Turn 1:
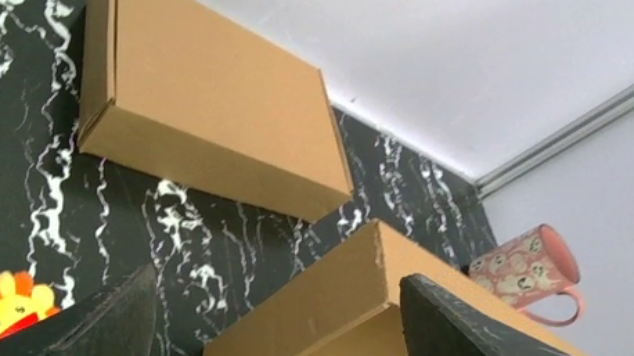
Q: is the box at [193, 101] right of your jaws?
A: no
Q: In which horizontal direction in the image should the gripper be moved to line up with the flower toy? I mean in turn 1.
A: left
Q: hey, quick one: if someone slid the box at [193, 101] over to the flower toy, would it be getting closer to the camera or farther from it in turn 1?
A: closer
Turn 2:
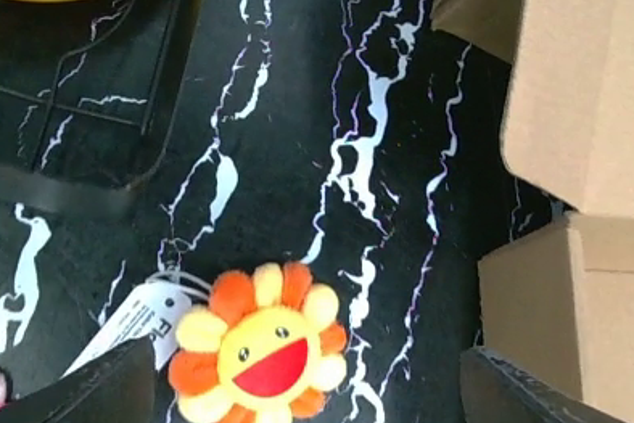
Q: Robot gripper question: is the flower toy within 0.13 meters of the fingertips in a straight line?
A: yes
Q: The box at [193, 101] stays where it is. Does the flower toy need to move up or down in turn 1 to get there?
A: up
